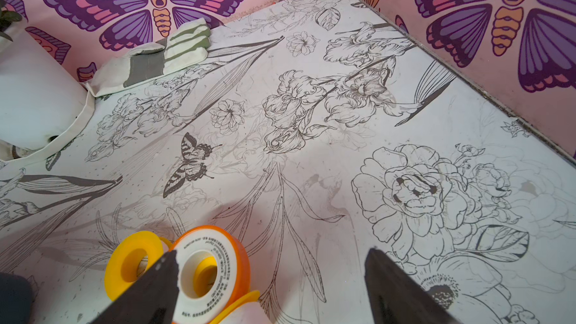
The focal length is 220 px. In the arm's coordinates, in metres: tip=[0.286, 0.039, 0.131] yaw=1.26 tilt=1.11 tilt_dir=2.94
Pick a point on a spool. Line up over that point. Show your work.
Spool: at (142, 245)
Going straight down, the gripper lands at: (302, 288)
Gap right in the image ≈ -0.156 m
Gap up in the image ≈ 0.034 m
Image right, in the arm's axes = (cos(yaw), sin(yaw)) = (cos(1.26), sin(1.26)) = (0.306, 0.952)
Image up, in the arm's axes = (-sin(yaw), cos(yaw)) = (-0.952, 0.306)
Move = gap right · image right + gap up · image up = -0.156 · (0.306, 0.952) + 0.034 · (-0.952, 0.306) = (-0.080, -0.138) m
New position = tip + move = (0.286, 0.039) + (-0.080, -0.138) = (0.206, -0.099) m
Distance to move = √((-0.080)² + (-0.138)²) = 0.160 m
Lined up before the move (within 0.02 m)? 0.160 ≥ 0.02, so no
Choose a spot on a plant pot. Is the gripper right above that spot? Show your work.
Plant pot: at (26, 99)
Going straight down, the gripper lands at: (302, 288)
Gap right in the image ≈ -0.371 m
Gap up in the image ≈ 0.211 m
Image right, in the arm's axes = (cos(yaw), sin(yaw)) = (cos(1.26), sin(1.26)) = (0.306, 0.952)
Image up, in the arm's axes = (-sin(yaw), cos(yaw)) = (-0.952, 0.306)
Move = gap right · image right + gap up · image up = -0.371 · (0.306, 0.952) + 0.211 · (-0.952, 0.306) = (-0.314, -0.289) m
New position = tip + move = (0.286, 0.039) + (-0.314, -0.289) = (-0.028, -0.250) m
Distance to move = √((-0.314)² + (-0.289)²) = 0.427 m
Lined up (within 0.02 m)? 0.427 ≥ 0.02, so no
